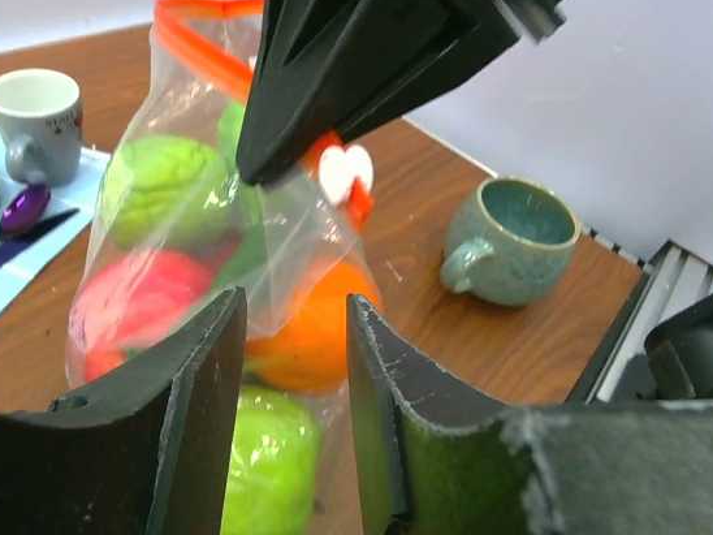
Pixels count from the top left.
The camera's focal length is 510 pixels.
<question>Does the cup near [532, 249] have a width larger than 200mm? Return a boolean.</question>
<answer>False</answer>
<question>what is distance of the bag near [182, 232] to the camera</question>
<answer>185mm</answer>
<question>Give the depth of the cup near [532, 249] relative to the camera.</question>
<answer>403mm</answer>
<question>What depth does the camera see the green apple near [165, 186] at?</question>
<answer>185mm</answer>
